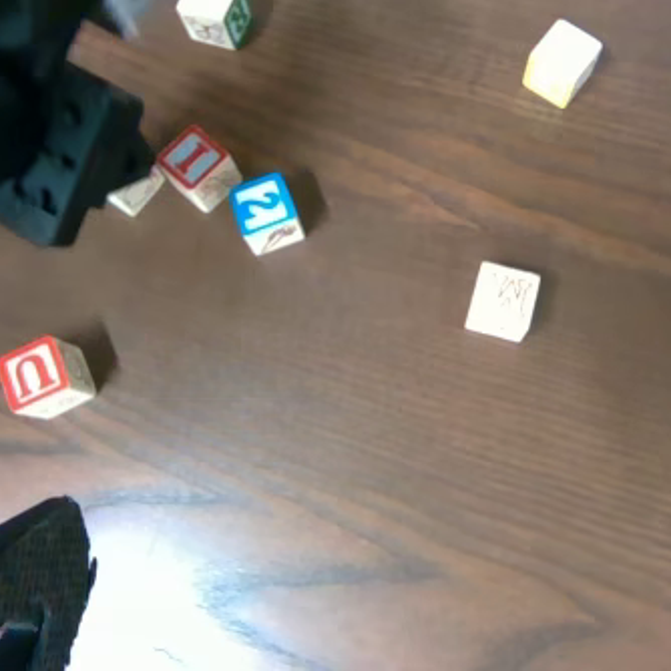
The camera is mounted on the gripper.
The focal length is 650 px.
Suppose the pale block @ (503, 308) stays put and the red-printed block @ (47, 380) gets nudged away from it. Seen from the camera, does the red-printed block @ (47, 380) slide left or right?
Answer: left
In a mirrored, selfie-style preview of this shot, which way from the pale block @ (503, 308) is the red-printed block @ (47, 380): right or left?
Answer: right
